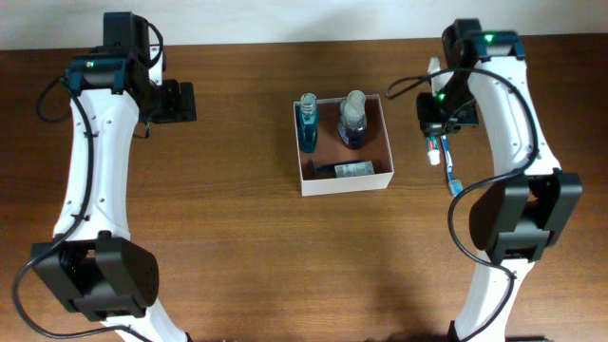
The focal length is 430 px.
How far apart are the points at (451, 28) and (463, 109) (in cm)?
13.6
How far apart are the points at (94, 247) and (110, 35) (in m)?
0.286
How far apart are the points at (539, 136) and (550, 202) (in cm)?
8.6
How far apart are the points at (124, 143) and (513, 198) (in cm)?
45.8
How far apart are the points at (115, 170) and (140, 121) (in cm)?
23.5
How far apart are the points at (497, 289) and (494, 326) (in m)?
0.081
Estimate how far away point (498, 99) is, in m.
0.561
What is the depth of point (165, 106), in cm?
70.1
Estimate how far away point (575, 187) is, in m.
0.497
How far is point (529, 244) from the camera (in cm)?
54.9
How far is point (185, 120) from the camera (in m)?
0.723
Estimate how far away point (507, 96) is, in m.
0.559
